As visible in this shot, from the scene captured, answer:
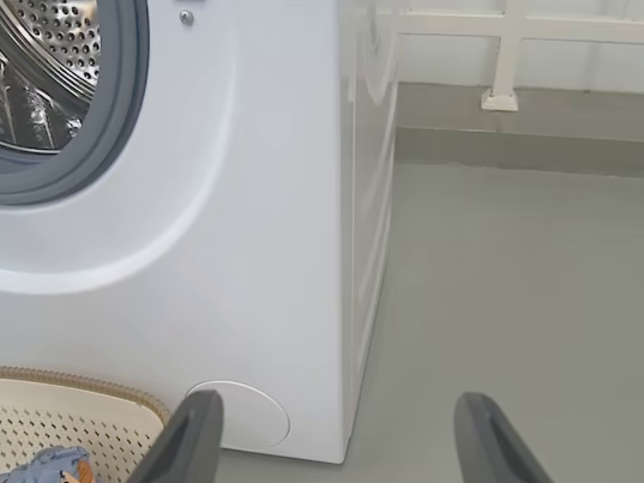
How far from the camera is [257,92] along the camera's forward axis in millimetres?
396

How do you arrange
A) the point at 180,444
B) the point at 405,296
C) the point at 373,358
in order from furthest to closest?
the point at 405,296
the point at 373,358
the point at 180,444

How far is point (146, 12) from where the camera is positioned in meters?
0.406

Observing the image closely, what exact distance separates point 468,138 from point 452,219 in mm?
228

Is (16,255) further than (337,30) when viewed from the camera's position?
Yes

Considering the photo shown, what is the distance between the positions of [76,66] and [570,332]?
2.249 ft

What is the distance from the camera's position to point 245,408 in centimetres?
55.9

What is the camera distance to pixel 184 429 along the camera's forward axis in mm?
91

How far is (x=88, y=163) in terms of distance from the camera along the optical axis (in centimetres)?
46.8

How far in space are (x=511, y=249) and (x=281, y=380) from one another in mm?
564

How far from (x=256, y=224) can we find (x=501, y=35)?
3.154 ft

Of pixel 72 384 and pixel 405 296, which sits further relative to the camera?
pixel 405 296

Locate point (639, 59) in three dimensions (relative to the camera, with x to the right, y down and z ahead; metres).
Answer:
(0.663, -0.376, 1.327)

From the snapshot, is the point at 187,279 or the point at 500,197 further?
the point at 500,197

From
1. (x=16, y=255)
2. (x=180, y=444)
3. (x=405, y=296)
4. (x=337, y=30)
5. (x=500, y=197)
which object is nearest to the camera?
(x=180, y=444)

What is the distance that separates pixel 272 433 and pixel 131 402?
0.142m

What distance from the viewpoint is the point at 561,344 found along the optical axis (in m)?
0.768

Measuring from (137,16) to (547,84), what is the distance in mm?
1170

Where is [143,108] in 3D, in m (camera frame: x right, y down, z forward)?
(-0.126, -0.091, 0.439)

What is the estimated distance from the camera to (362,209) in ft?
1.753

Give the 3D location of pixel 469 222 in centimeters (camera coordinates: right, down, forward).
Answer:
(25.0, -3.1, 104.2)

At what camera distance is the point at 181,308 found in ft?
1.657

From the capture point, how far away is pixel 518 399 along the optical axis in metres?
0.687
